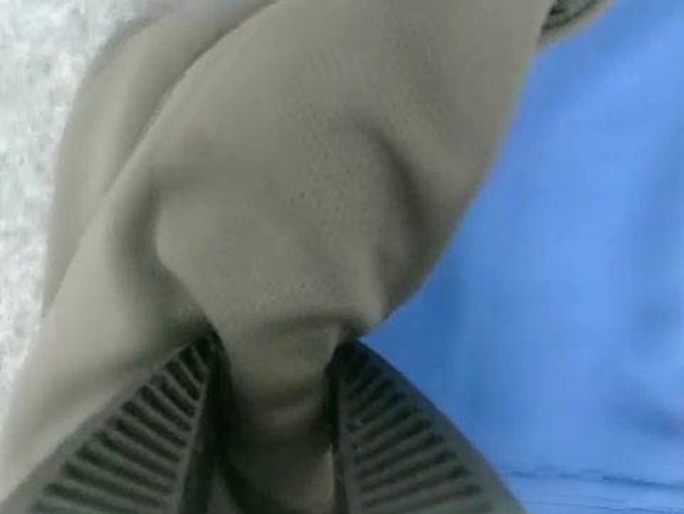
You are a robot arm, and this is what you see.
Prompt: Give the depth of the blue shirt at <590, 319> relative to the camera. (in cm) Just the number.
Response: 19

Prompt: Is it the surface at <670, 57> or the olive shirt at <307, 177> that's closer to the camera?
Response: olive shirt at <307, 177>

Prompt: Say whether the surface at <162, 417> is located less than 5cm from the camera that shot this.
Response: no

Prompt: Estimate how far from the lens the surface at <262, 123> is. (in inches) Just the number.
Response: 4

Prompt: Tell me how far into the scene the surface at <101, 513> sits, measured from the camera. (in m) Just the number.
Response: 0.08

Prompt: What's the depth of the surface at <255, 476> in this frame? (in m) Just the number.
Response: 0.13

